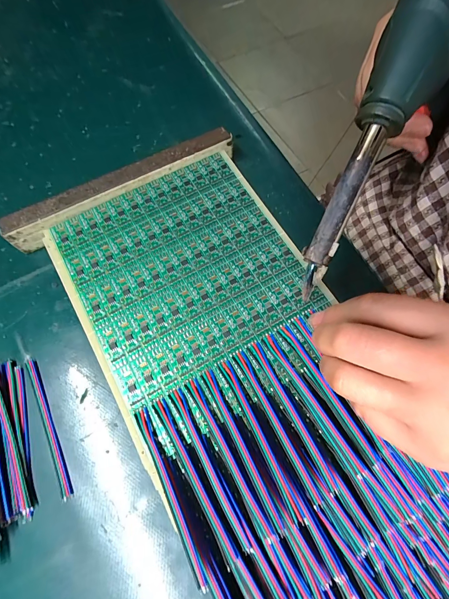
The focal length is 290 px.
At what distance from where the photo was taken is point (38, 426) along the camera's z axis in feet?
0.67

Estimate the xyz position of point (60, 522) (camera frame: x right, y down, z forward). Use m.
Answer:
(-0.101, 0.137, 0.181)

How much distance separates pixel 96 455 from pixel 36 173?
0.26 m

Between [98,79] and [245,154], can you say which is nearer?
[245,154]

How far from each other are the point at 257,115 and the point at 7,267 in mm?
1511

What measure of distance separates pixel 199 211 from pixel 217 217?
0.054 ft

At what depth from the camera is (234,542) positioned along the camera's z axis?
0.517ft

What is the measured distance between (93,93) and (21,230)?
0.19m

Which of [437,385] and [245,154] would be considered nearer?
[437,385]

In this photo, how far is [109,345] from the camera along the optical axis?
205 mm

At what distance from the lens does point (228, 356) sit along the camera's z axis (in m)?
0.20

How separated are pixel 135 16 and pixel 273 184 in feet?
1.08

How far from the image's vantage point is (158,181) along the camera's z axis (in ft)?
0.83

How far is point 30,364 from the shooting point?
0.22m

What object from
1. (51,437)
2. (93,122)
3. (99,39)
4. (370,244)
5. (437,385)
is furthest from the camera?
(99,39)

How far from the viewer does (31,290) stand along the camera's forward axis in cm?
24.2

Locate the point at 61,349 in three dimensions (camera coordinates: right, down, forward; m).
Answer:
(-0.121, 0.038, 0.221)

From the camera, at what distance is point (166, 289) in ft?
0.72

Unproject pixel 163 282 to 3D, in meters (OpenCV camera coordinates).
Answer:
(-0.045, -0.012, 0.221)

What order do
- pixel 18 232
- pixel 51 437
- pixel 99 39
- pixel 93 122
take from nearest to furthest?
1. pixel 51 437
2. pixel 18 232
3. pixel 93 122
4. pixel 99 39

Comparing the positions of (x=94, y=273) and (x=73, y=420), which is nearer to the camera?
(x=73, y=420)

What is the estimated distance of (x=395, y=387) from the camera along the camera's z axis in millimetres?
130

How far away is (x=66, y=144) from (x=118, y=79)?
0.10 meters
